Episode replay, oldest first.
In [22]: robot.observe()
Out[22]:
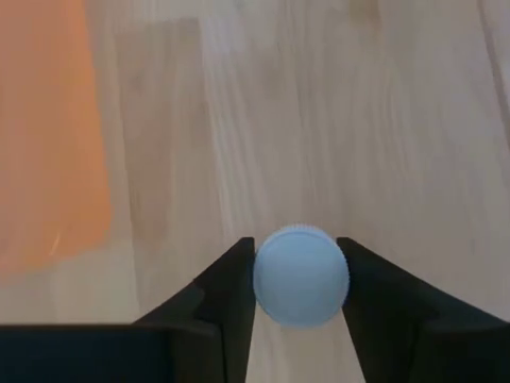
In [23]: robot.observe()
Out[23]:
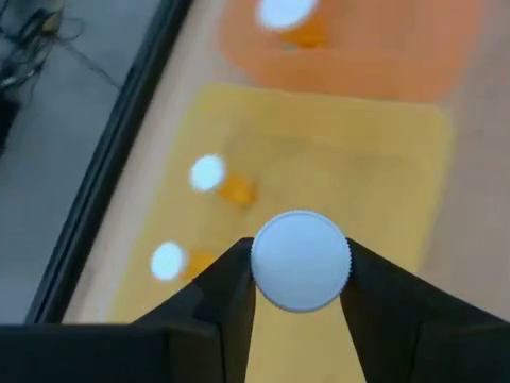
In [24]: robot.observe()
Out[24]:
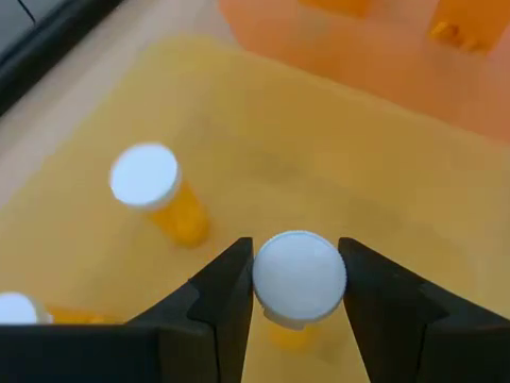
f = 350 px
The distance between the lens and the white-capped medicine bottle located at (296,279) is 0.09 m.
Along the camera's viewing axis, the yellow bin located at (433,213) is 0.18 m out.
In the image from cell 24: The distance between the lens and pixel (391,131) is 0.19 m.
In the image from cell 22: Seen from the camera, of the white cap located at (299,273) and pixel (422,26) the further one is pixel (422,26).
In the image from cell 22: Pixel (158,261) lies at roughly 0.17 m from the camera.
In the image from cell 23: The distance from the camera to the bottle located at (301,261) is 0.09 m.
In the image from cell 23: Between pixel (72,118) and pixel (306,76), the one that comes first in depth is pixel (306,76).
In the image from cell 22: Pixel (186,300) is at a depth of 0.07 m.
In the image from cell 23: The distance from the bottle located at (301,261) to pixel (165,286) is 0.24 m.
